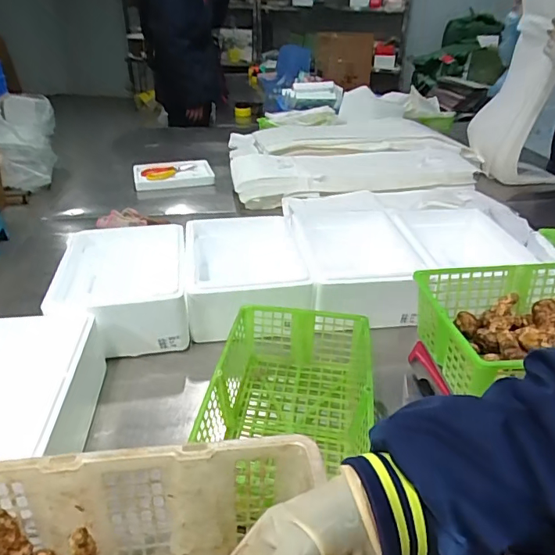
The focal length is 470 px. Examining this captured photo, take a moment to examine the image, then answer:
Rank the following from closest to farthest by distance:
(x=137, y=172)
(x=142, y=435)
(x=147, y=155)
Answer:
(x=142, y=435)
(x=137, y=172)
(x=147, y=155)

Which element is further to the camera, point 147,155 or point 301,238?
point 147,155

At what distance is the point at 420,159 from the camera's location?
1.43 meters

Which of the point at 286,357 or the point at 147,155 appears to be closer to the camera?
the point at 286,357

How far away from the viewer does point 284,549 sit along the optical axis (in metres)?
0.28

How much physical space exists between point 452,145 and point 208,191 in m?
0.83

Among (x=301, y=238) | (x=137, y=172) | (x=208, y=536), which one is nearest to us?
(x=208, y=536)

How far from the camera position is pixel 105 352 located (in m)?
0.79

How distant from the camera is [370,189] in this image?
1362 millimetres

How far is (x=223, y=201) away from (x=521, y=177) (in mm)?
997

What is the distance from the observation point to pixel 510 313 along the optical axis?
697mm

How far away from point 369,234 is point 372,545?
32.79 inches

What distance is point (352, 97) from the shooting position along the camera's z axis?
174.8 centimetres

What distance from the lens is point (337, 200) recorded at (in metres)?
1.31

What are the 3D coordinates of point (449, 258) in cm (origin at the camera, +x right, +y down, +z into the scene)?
(40.4, -4.5, 109.1)

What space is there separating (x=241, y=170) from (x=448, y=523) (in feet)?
3.85

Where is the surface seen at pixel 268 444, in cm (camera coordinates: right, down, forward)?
(-0.9, 16.3, 45.3)

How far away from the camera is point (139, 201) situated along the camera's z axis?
1.40m

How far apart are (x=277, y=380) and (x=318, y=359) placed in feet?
0.27

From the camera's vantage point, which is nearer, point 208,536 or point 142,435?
point 208,536

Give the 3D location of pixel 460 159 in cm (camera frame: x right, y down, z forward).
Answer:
(58.4, -37.7, 148.3)

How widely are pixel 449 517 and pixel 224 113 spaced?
2.23 m

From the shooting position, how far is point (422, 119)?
69.86 inches
